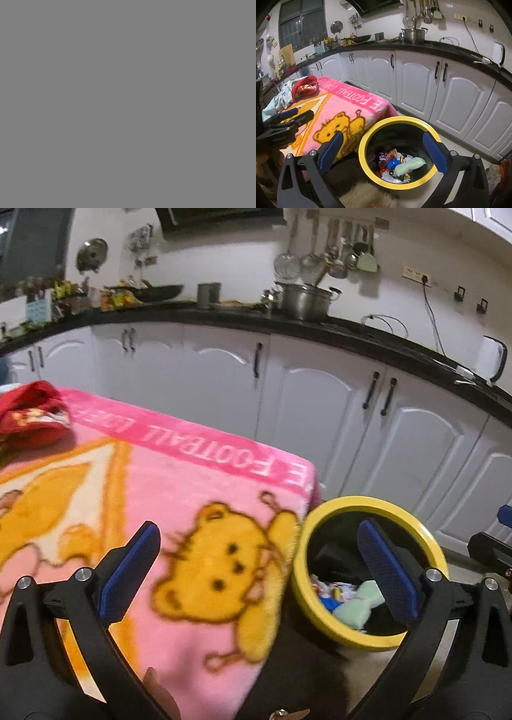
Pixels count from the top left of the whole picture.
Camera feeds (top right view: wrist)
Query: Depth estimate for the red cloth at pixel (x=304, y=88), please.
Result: around 447 millimeters
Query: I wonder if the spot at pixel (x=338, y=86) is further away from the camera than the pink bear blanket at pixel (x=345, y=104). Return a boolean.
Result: true
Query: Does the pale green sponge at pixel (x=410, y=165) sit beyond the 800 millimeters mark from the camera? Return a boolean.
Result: false
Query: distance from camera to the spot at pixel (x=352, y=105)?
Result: around 390 millimeters
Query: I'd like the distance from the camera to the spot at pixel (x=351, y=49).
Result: around 1132 millimeters
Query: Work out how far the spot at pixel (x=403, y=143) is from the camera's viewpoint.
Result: around 455 millimeters
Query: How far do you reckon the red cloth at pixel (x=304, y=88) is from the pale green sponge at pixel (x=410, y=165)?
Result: around 691 millimeters
